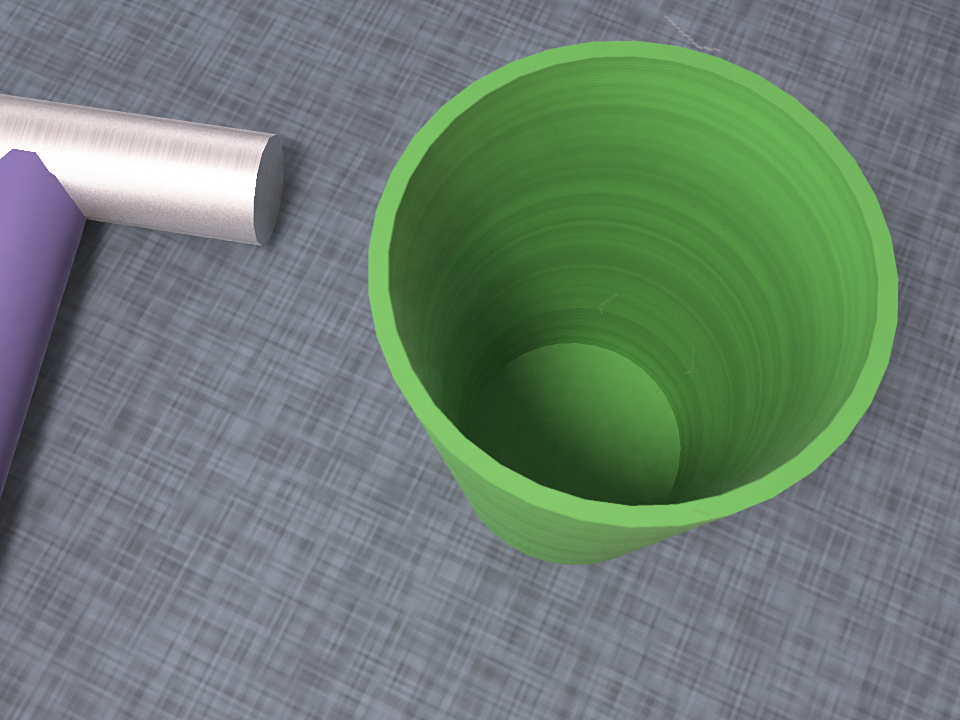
1. What's the depth of the cup near (x=629, y=294) in this frame, in m?
0.246
2. Depth reading at the spot at pixel (x=846, y=383), in m?
0.168
3. Find the distance between the spot at pixel (x=564, y=379) and the camera. Report lengths in m.
0.268
